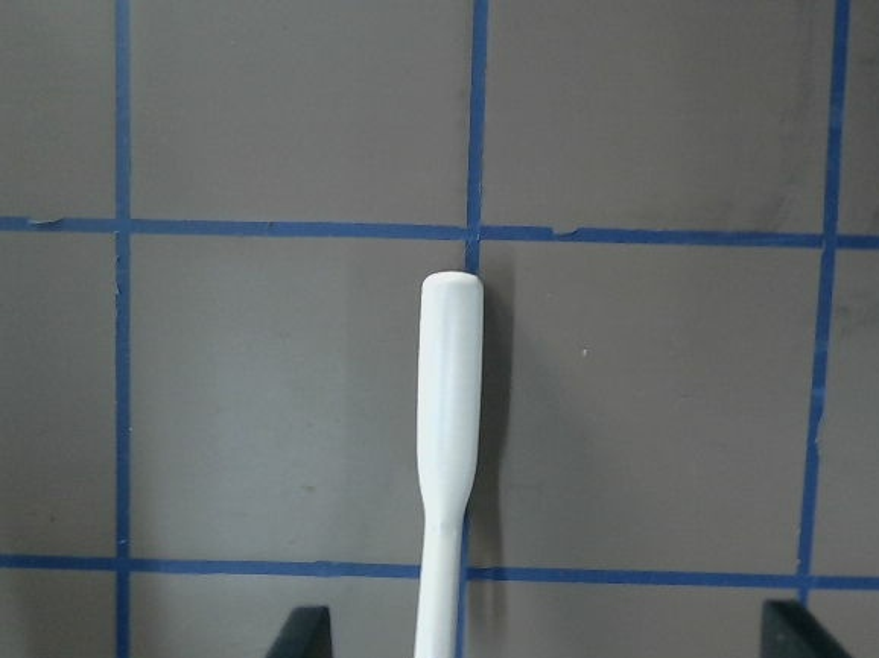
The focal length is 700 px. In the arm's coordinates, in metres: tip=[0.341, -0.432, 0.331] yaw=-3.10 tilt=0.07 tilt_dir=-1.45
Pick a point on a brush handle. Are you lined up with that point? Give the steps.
Brush handle: at (450, 319)
Spot straight below the gripper: (512, 438)
Error right in the image ≈ -0.038 m
Error up in the image ≈ 0.082 m
Image right, in the arm's axes = (cos(yaw), sin(yaw)) = (cos(-3.10), sin(-3.10)) = (-0.999, -0.042)
Image up, in the arm's axes = (-sin(yaw), cos(yaw)) = (0.042, -0.999)
Move = error right × image right + error up × image up = -0.038 × (-0.999, -0.042) + 0.082 × (0.042, -0.999) = (0.041, -0.080) m
New position = tip + move = (0.341, -0.432) + (0.041, -0.080) = (0.382, -0.512) m
Distance to move = √(0.041² + (-0.080)²) = 0.090 m
Lined up (within 0.02 m)? 0.090 ≥ 0.02, so no
